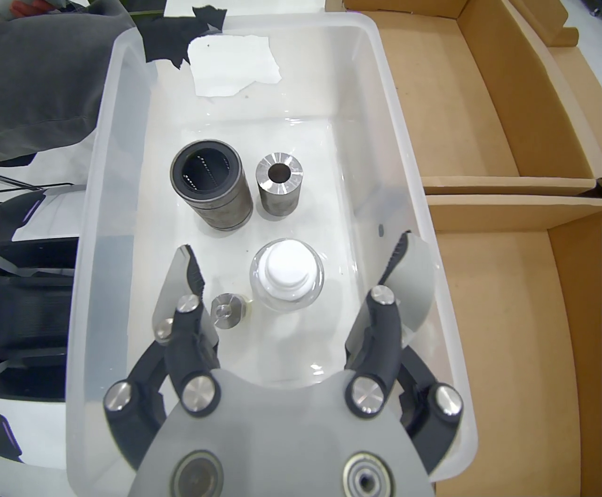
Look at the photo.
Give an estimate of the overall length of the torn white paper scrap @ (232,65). 7.1 cm.
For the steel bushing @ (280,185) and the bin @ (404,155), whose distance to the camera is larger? The steel bushing.
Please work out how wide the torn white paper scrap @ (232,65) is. 4.6 cm.
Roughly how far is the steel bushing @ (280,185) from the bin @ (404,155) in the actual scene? 9.0 cm.
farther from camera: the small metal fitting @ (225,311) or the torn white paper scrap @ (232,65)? The torn white paper scrap.
